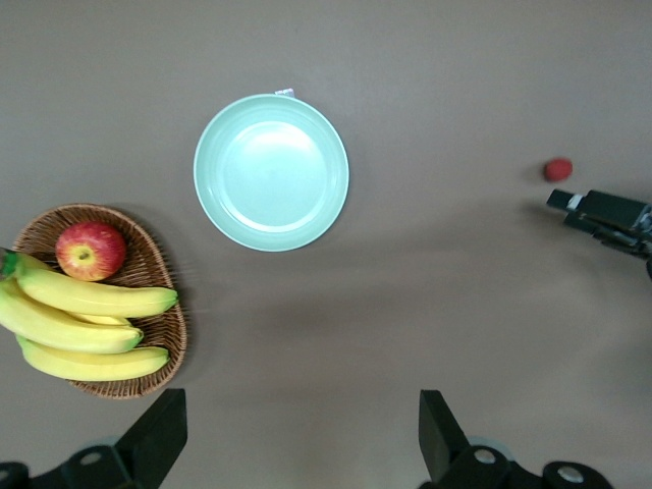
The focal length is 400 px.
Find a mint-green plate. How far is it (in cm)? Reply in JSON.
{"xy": [270, 157], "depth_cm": 51.6}
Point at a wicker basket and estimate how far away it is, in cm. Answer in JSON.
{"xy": [144, 269], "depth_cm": 53.2}
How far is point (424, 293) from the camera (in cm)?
56.1
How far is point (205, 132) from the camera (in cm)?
48.6
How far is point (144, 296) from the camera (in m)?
0.496
